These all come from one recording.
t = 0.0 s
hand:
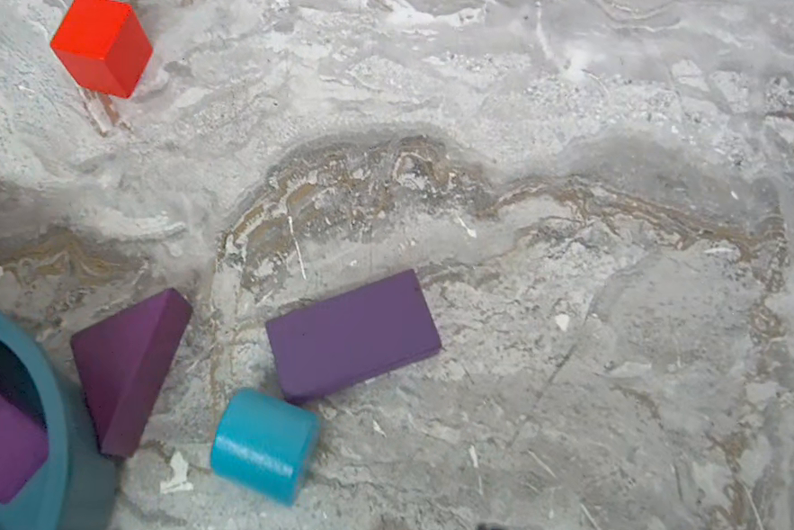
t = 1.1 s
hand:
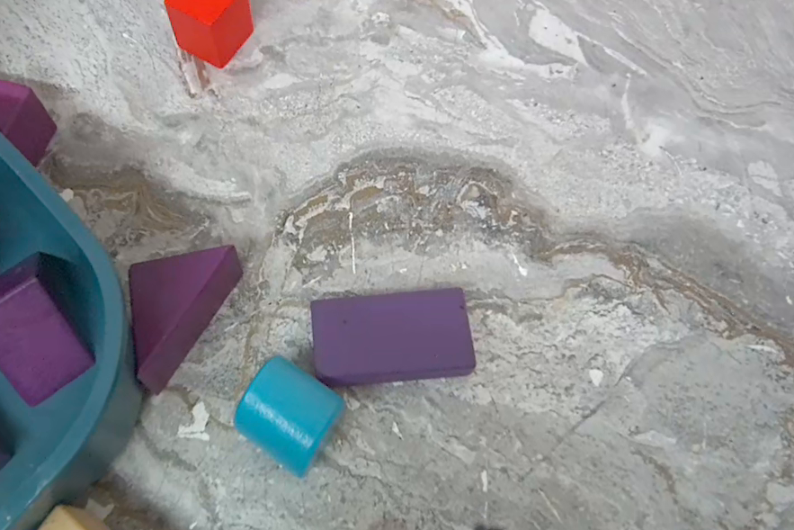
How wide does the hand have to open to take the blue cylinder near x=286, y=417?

It's about 1.2 in across.

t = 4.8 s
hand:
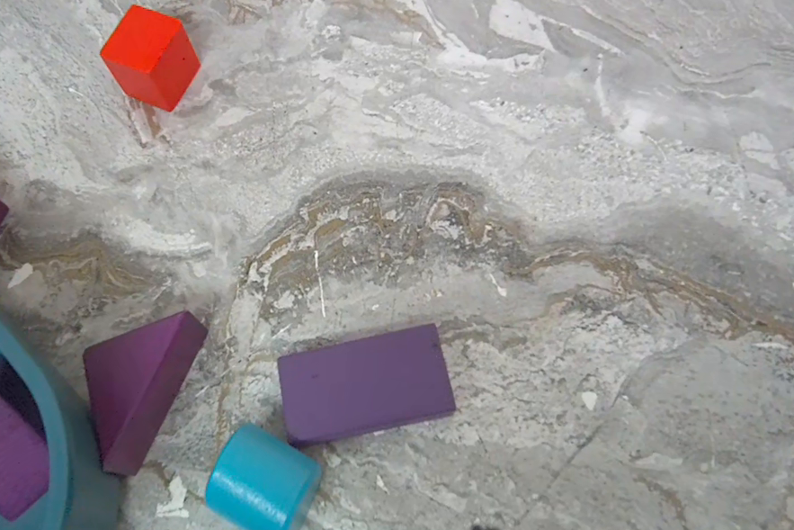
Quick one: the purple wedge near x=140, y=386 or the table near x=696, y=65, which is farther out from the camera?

I think the table.

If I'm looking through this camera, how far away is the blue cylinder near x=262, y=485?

Roughly 7.7 in.

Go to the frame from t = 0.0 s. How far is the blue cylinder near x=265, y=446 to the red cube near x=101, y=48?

About 7.0 in.

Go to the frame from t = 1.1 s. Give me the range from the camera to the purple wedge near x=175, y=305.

Roughly 8.9 in.

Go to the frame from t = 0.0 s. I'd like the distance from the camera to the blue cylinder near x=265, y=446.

7.9 in from the camera.

